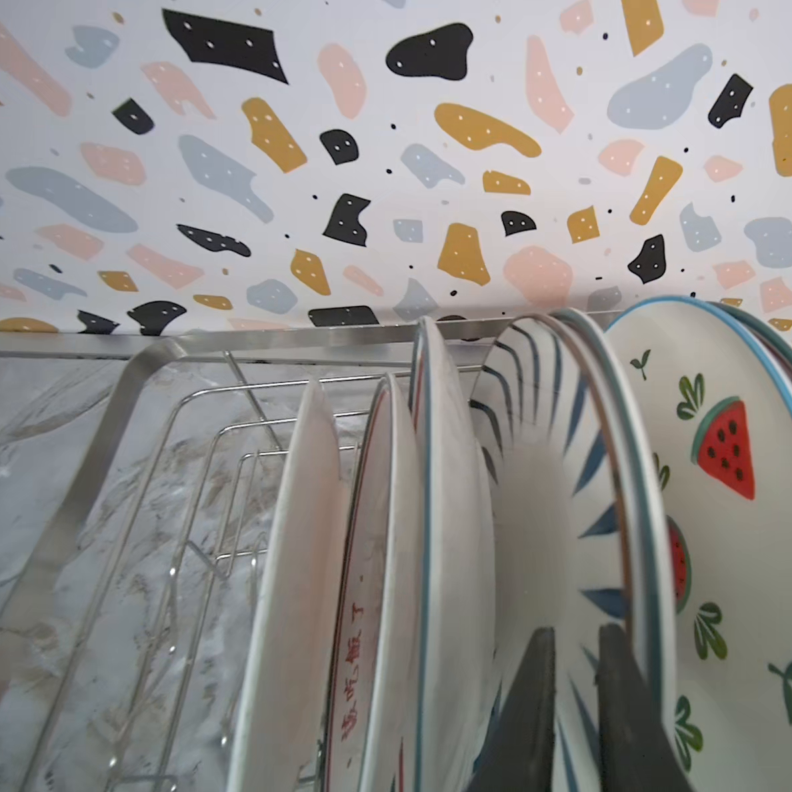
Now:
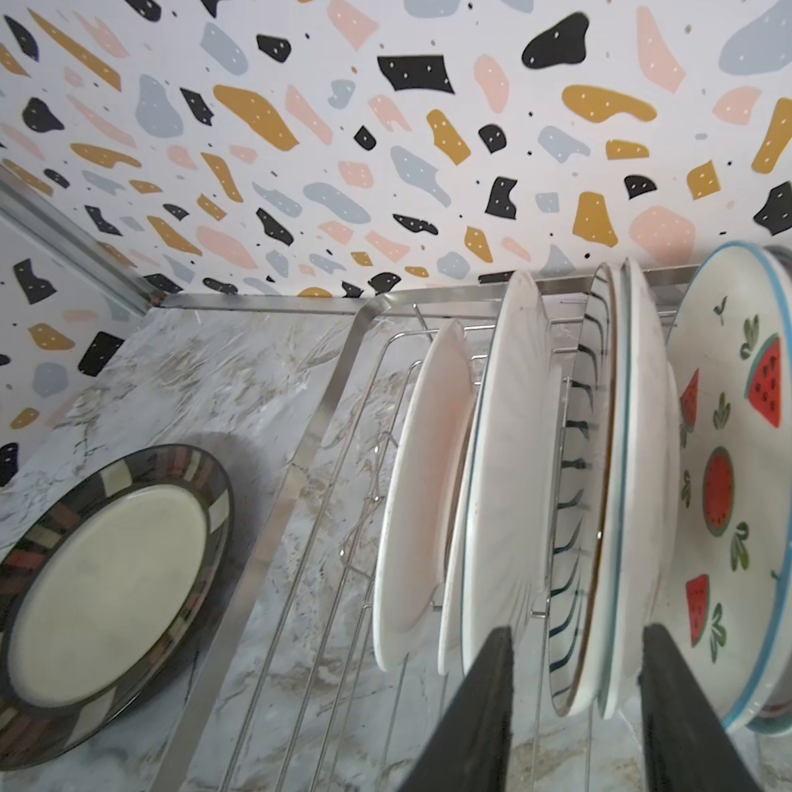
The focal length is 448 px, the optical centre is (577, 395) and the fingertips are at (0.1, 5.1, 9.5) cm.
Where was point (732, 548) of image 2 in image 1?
[696, 632]
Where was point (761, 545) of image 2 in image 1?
[744, 632]
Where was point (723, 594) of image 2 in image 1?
[689, 686]
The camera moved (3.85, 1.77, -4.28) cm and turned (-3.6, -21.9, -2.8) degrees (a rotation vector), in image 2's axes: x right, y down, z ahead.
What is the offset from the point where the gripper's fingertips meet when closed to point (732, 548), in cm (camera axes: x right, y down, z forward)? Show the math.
Match in image 1: (696, 632)
Lens distortion: small
With the camera's turn undone = (696, 632) rotated by (3.6, 21.9, 2.8) degrees = (889, 649)
Shift in x = 889 - 732 = 157 px
Pixels from centre = 889 - 577 = 312 px
Depth = (focal length * move right - pixels from centre * move ahead) / shift = (448 * 3.85 - 312 * (-4.28)) / 157 = (1724.8 - (-1335.36)) / 157 = 3060.16 / 157 = 19.5 cm
Right of the camera: about 6.7 cm
Down from the camera: about 6.2 cm
From the fingertips = (right, down, depth) - fingertips = (6.7, 6.2, 19.5) - (0.1, 5.1, 9.5) = (6.6, 1.1, 10.0) cm
Would the fingertips close on that exact spot? no
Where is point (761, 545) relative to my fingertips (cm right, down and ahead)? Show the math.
Match in image 1: (744, 632)
Lens distortion: small
With the camera's turn undone = (744, 632) rotated by (3.6, 21.9, 2.8) degrees = (958, 665)
Shift in x = 958 - 761 = 197 px
Pixels from centre = 958 - 577 = 381 px
Depth = (focal length * move right - pixels from centre * move ahead) / shift = (448 * 3.85 - 381 * (-4.28)) / 197 = (1724.8 - (-1630.68)) / 197 = 3355.48 / 197 = 17.0 cm
Right of the camera: about 7.0 cm
Down from the camera: about 5.3 cm
From the fingertips = (right, down, depth) - fingertips = (7.0, 5.3, 17.0) - (0.1, 5.1, 9.5) = (6.9, 0.2, 7.5) cm
Would the fingertips close on that exact spot? no
